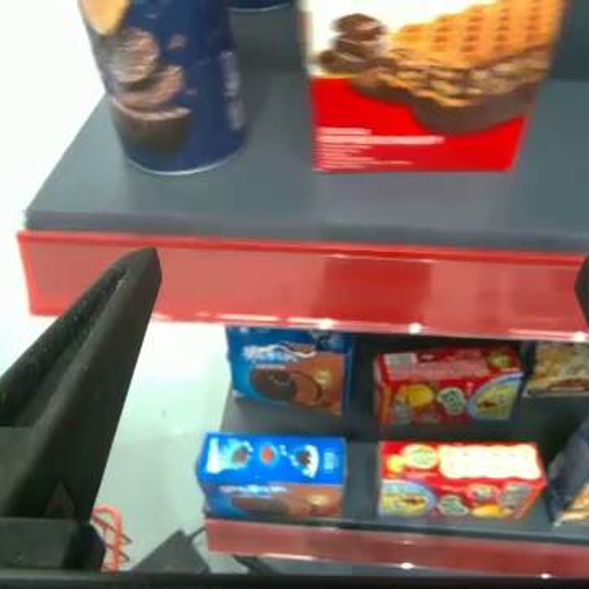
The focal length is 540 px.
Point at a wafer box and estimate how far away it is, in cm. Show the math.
Location: (426, 67)
Edges: (311, 85), (539, 85)
Size in the image = 539 - 311 = 228 px
Physical size: about 9.5 cm
Depth = focal length * physical size / size in the image = 540 * 9.5 / 228 = 22.5 cm
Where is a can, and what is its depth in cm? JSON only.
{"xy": [159, 40], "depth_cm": 21.3}
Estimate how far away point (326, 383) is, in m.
0.60
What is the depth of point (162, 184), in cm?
25.4
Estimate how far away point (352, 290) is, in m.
0.24
